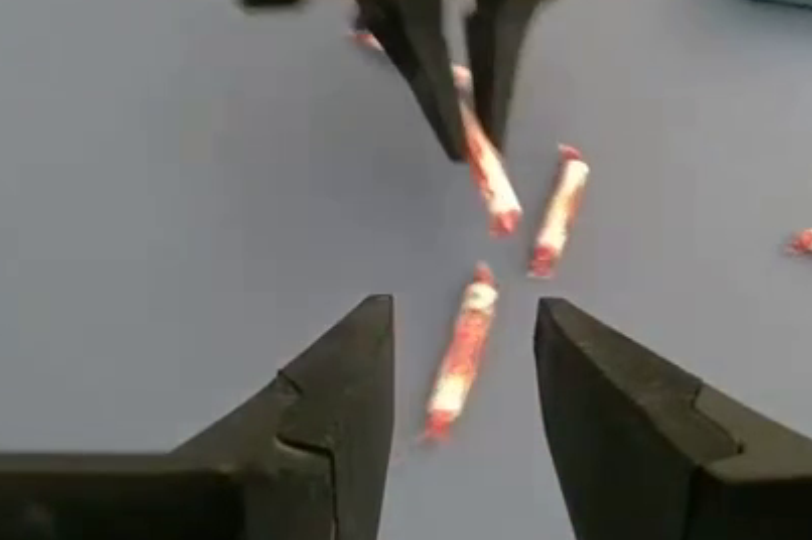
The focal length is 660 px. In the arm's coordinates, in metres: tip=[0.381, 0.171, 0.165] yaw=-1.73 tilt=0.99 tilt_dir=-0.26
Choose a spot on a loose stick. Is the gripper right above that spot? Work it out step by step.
Loose stick: at (460, 351)
Spot straight below the gripper: (371, 514)
Error right in the picture ~ 0.035 m
Error up in the picture ~ 0.065 m
Picture right, in the arm's axes = (cos(yaw), sin(yaw)) = (cos(-1.73), sin(-1.73)) = (-0.159, -0.987)
Picture up, in the arm's axes = (-sin(yaw), cos(yaw)) = (0.987, -0.159)
Move = error right * picture right + error up * picture up = 0.035 * (-0.159, -0.987) + 0.065 * (0.987, -0.159) = (0.059, -0.045) m
Goal = tip + move = (0.381, 0.171) + (0.059, -0.045) = (0.440, 0.126) m
Distance to move = sqrt(0.059**2 + (-0.045)**2) = 0.074 m
Lined up (within 0.02 m)? 0.074 >= 0.02, so no
